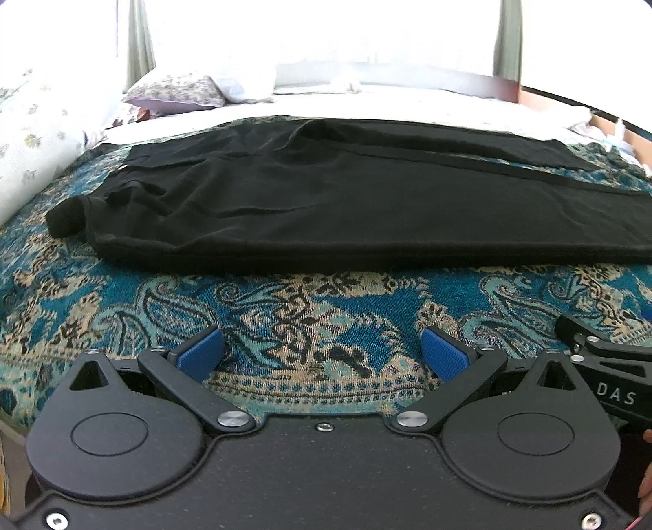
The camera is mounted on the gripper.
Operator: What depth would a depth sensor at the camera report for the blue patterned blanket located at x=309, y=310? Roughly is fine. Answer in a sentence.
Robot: That's 154 mm.
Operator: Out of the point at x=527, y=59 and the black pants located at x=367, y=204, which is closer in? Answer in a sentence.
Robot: That's the black pants located at x=367, y=204.
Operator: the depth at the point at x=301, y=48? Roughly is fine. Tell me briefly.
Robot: Roughly 1385 mm from the viewpoint.
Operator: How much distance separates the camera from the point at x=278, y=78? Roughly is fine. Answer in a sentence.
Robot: Its depth is about 1472 mm.
